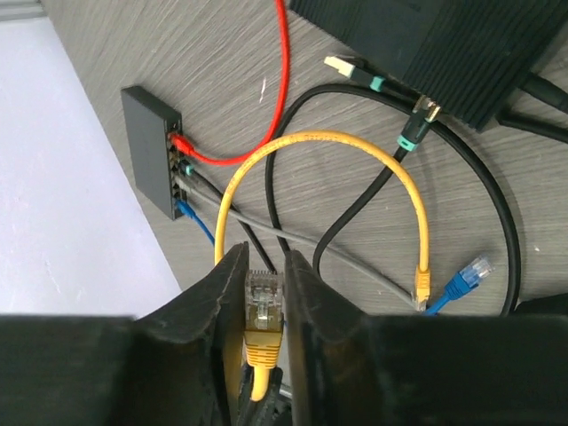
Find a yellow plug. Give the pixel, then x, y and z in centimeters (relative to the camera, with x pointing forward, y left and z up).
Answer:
(265, 296), at (12.9, 0.6, -2.8)

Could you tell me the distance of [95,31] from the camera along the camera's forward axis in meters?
0.52

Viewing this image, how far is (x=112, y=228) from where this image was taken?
2.355ft

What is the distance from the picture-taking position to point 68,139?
2.249 ft

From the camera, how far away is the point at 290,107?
313mm

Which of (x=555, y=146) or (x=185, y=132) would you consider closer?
(x=555, y=146)

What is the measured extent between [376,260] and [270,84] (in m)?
0.17

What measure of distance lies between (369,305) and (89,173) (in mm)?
584

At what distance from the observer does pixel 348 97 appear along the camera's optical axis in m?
0.28

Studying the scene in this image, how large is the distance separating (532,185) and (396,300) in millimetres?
150

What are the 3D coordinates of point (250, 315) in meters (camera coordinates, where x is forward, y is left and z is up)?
(0.127, 0.011, -0.034)

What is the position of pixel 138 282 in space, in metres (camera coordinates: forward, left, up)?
(0.738, 0.285, -0.136)

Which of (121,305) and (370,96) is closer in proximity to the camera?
(370,96)

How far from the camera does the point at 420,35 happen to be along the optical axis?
0.19 meters

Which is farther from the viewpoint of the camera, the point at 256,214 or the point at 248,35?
the point at 256,214

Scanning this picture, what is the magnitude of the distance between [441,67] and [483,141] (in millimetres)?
58

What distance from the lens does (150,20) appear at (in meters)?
0.41

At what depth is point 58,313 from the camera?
651mm
